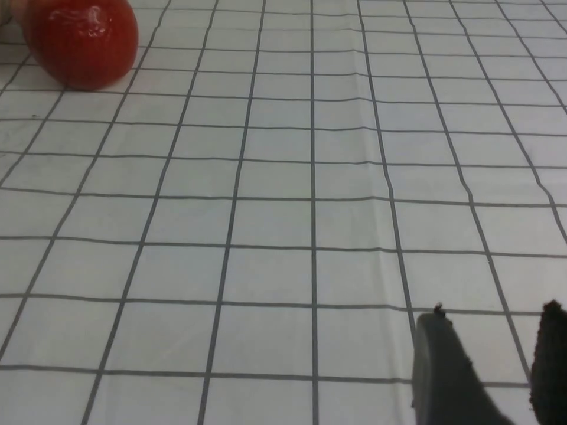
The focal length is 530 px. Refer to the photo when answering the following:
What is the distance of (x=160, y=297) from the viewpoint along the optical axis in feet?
0.82

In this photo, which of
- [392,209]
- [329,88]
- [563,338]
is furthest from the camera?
[329,88]

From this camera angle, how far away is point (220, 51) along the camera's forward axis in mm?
443

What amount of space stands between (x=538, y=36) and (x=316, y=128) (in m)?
0.23

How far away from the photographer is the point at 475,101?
0.37 metres

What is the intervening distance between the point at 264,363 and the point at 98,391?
6.8cm

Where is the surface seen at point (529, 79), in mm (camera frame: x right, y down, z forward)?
(178, -97, 392)

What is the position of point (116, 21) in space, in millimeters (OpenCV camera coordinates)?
(-114, -131, 371)

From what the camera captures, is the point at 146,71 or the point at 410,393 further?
the point at 146,71

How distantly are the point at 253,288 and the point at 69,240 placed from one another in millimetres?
104

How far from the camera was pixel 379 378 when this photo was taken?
21.6 centimetres

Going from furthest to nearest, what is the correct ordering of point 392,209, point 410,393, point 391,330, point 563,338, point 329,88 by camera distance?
point 329,88 → point 392,209 → point 391,330 → point 410,393 → point 563,338

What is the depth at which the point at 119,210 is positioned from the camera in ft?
0.98

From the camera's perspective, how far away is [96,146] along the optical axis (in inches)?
13.63

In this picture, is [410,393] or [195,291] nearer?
[410,393]

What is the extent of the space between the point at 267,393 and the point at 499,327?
105mm

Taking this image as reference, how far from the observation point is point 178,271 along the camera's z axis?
0.863 feet

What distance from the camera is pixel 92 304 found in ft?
0.82

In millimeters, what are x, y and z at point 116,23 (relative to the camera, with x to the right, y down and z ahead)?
(-114, -130, 372)

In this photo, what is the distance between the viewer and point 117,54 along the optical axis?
14.91 inches

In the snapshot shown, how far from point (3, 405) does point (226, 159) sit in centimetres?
17.9

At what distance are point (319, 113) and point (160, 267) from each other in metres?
0.16

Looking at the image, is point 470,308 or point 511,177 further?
point 511,177
